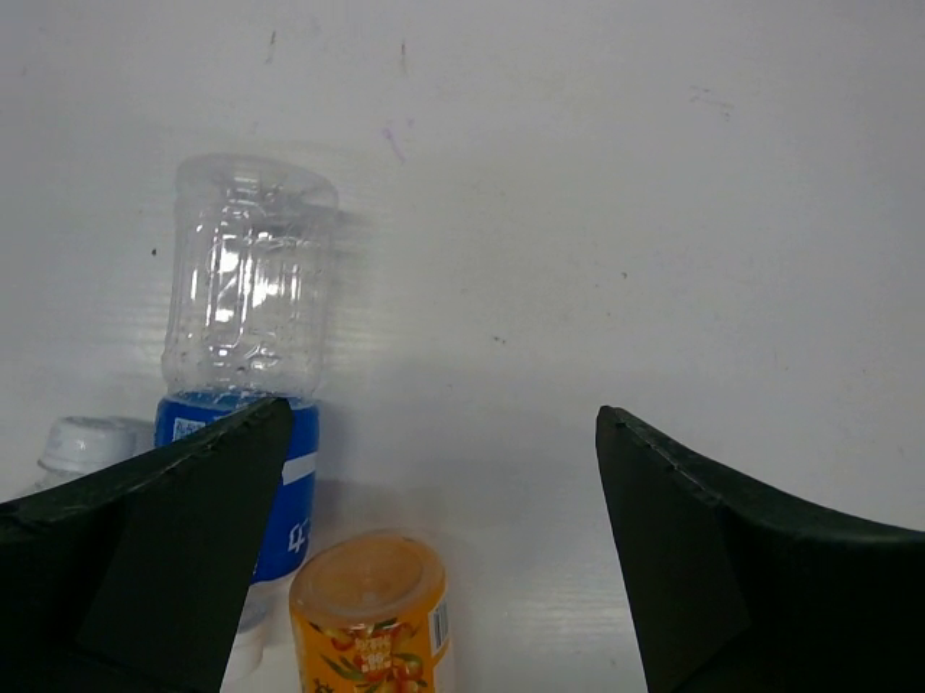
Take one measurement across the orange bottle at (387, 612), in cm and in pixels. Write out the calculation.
Real span: about 6.0 cm
Endpoints: (291, 612), (447, 612)
Span in the image = 447 - 291 = 156 px
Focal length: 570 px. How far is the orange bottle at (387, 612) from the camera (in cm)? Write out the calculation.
Distance from the camera = focal length * real span / span in the image = 570 * 6.0 / 156 = 21.9 cm
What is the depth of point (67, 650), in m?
0.071
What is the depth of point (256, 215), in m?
0.270
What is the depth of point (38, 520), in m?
0.069
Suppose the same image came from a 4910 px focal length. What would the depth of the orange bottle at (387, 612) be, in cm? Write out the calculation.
Distance from the camera = focal length * real span / span in the image = 4910 * 6.0 / 156 = 188.8 cm
